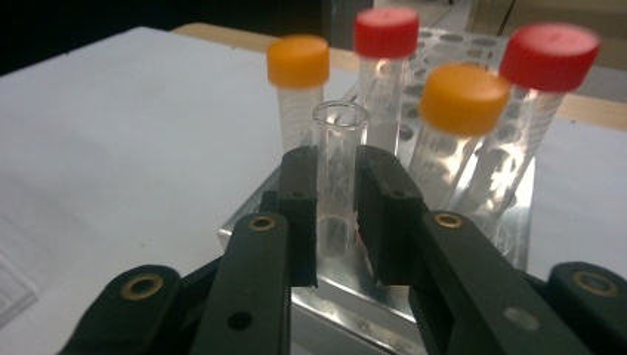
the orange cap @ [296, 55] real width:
2.0 cm
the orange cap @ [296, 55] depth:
10.0 cm
